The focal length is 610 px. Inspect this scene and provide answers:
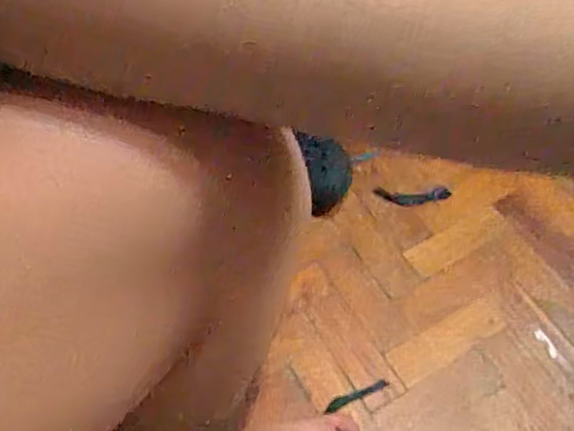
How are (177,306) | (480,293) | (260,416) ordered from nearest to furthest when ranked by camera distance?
1. (177,306)
2. (260,416)
3. (480,293)

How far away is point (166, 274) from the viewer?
0.236 m

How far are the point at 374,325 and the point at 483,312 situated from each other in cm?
12.0

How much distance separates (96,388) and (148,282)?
55 mm

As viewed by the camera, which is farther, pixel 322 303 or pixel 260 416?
pixel 322 303

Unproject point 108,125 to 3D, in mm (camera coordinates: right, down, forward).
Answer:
(-57, -29, 194)

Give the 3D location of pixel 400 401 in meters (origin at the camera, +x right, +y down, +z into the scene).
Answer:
(0.115, 0.189, 0.617)

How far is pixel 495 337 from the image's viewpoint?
649 mm

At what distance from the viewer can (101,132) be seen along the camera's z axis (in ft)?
0.637

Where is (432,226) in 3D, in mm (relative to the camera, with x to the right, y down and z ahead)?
(176, 13, 738)

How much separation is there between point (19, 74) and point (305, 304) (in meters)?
0.525

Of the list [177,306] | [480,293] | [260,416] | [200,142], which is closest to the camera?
[200,142]

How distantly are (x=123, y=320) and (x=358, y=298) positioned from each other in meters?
0.475

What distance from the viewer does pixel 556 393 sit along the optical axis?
2.009ft

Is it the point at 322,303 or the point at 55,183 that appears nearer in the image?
the point at 55,183

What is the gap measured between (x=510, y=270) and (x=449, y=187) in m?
0.129

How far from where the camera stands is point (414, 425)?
1.965ft

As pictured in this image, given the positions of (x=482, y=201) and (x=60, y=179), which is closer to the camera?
(x=60, y=179)

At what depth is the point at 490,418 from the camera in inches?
23.84

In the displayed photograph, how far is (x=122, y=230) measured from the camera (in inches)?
8.71

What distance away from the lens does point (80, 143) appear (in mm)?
196

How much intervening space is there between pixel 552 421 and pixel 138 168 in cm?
54.9

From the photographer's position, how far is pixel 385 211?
750 mm
